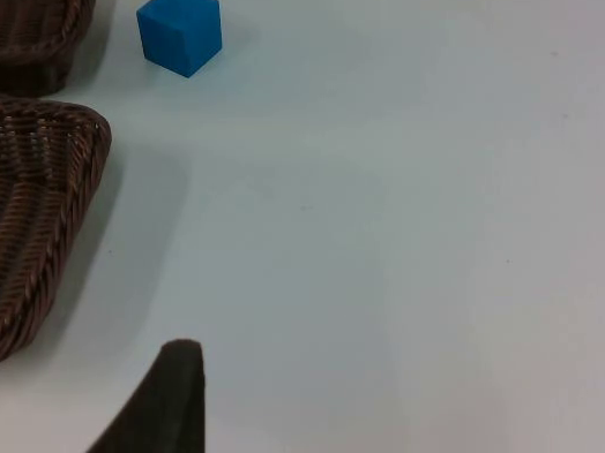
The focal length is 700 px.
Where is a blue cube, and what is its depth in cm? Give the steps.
Position in the image: (180, 29)
Endpoints: (136, 12), (221, 46)
Apparent size = √((221 - 136)² + (46 - 12)²) = 92 px
Physical size ≈ 7.7 cm
Depth = focal length · physical size / apparent size = 700 · 7.7 / 92 = 58.6 cm
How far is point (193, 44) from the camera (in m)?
0.568
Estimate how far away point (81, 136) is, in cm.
46.6
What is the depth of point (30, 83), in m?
0.558
